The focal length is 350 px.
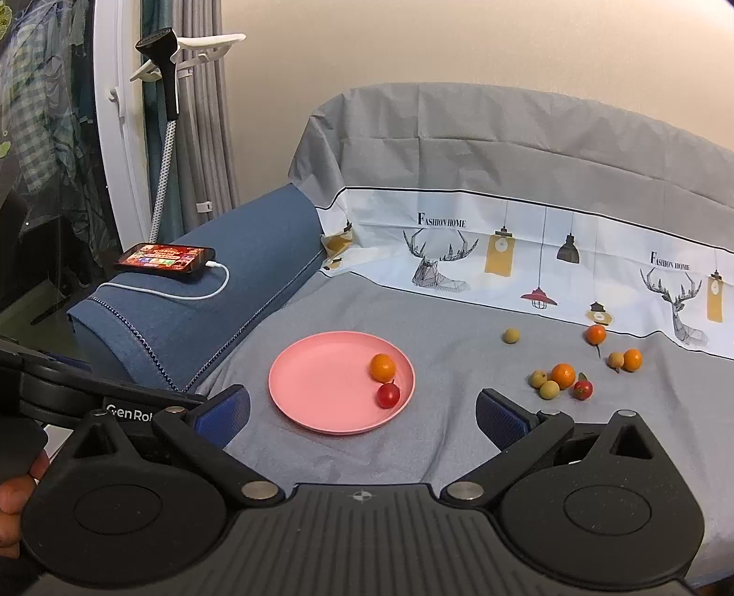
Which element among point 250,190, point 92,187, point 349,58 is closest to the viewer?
point 349,58

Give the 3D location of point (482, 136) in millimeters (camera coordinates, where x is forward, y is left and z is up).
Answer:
(709, -263, 369)

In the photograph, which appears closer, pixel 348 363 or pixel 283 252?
pixel 348 363

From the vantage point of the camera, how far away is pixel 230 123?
1079 mm

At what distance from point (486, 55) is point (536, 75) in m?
0.142

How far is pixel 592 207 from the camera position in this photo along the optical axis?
0.682 metres

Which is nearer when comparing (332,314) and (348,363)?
(348,363)

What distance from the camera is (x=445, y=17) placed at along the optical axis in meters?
0.706

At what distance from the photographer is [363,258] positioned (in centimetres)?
83.1

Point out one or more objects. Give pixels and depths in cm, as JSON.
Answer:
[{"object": "lone fruit", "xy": [511, 336], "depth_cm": 55.9}, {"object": "plate", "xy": [320, 382], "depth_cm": 48.4}]

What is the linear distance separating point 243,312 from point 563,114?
810mm

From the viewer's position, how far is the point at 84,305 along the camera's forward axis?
1.179ft

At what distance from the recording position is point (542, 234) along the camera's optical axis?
0.735 m

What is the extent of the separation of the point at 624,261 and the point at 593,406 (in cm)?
44.5

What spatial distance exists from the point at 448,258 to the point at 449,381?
0.378 metres

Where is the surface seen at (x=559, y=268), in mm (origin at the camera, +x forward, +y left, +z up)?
(722, -444, 71)

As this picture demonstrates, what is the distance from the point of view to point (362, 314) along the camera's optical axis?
0.641m

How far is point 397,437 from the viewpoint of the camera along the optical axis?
1.327 feet
